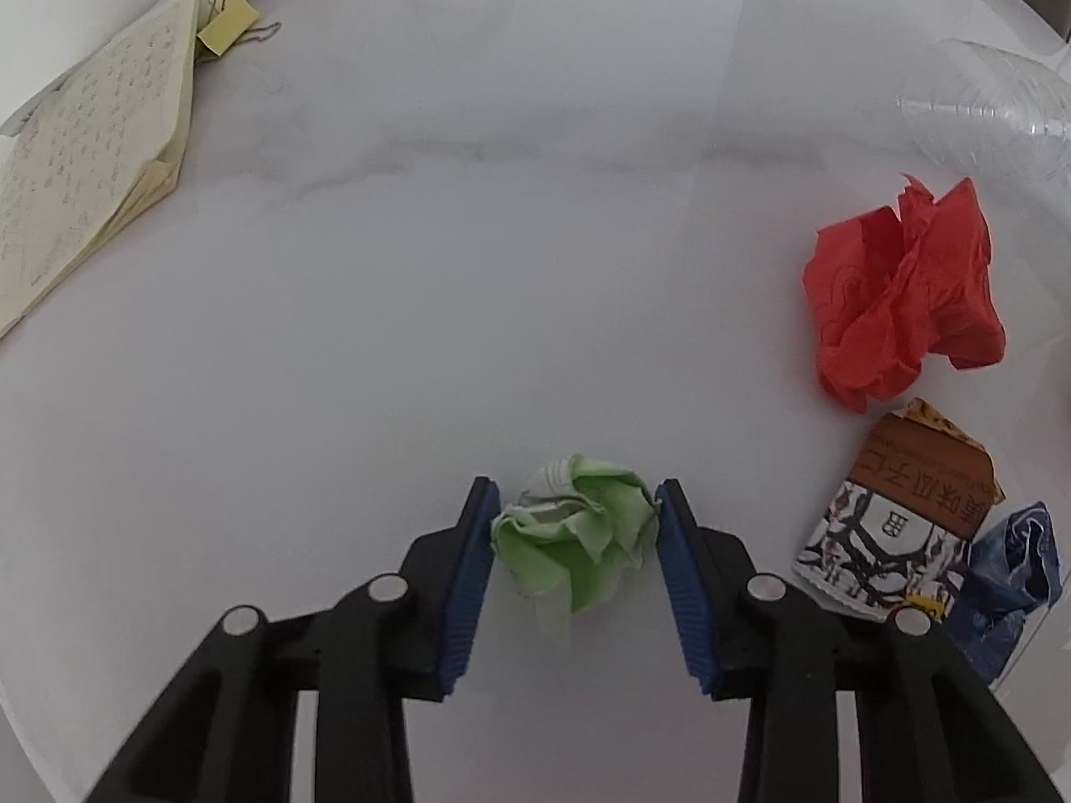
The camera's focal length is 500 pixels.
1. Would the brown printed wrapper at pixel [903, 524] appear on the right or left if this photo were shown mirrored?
left
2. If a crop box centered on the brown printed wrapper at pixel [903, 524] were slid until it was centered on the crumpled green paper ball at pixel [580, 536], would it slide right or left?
left
